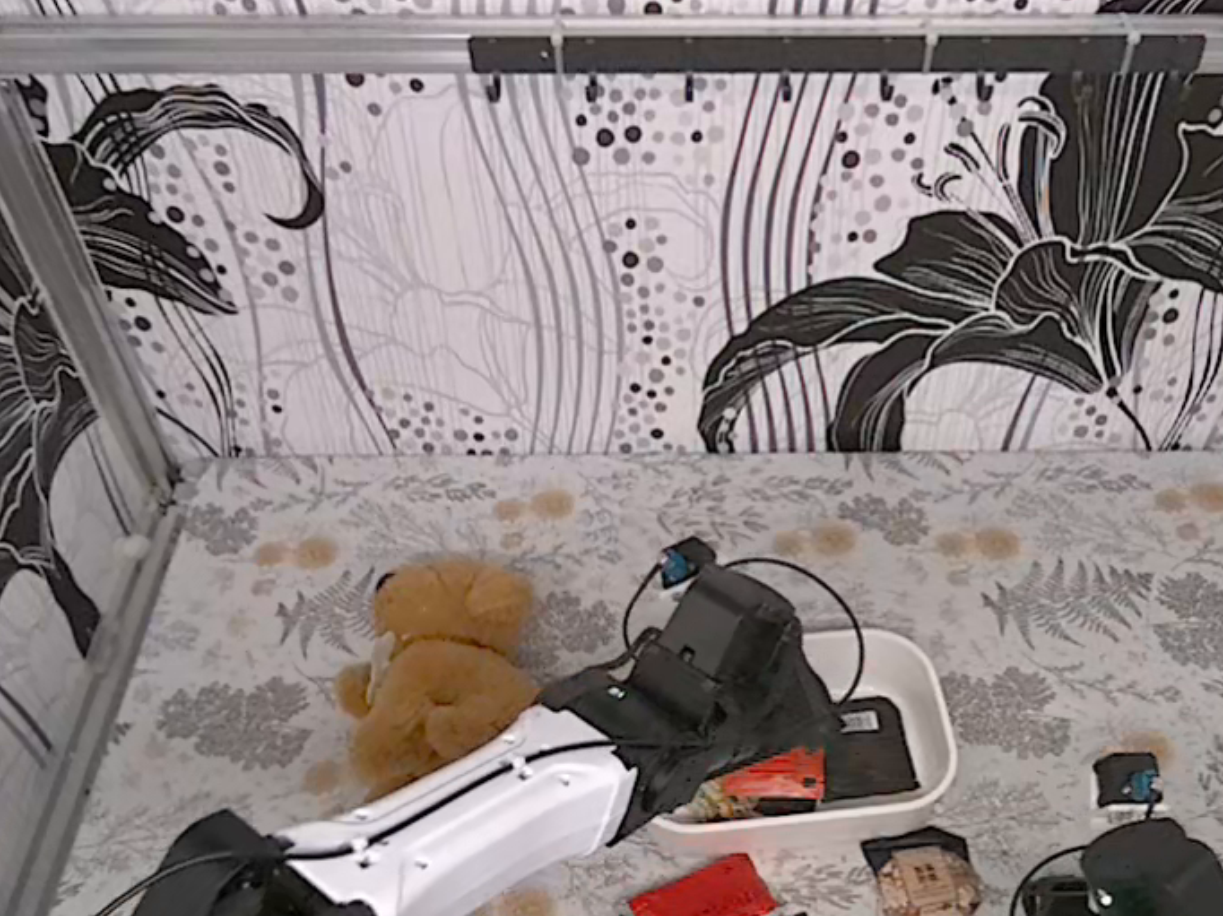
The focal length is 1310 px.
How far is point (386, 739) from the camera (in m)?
0.906
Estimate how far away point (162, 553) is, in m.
1.207
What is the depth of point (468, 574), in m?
1.020
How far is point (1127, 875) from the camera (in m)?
0.661
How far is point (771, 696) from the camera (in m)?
0.808
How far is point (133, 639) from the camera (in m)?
1.141
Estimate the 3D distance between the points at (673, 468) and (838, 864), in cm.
43.5
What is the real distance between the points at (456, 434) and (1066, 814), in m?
0.656
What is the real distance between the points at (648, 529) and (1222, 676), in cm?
50.8
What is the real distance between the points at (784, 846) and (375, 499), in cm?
51.3
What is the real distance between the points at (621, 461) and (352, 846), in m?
0.778
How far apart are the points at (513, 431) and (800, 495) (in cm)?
28.2
